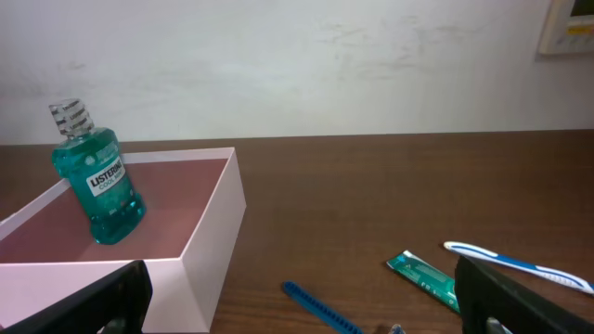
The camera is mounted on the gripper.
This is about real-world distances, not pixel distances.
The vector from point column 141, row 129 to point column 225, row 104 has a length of 0.218 m.
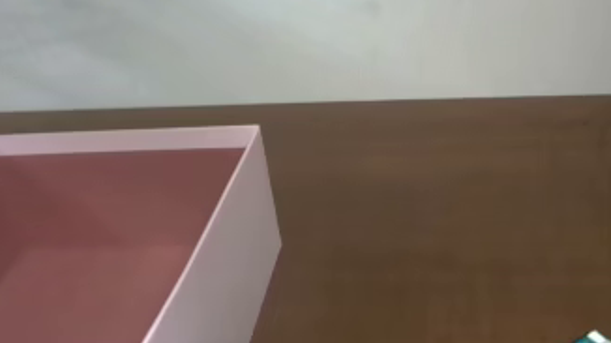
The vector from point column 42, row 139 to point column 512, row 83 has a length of 0.427 m.
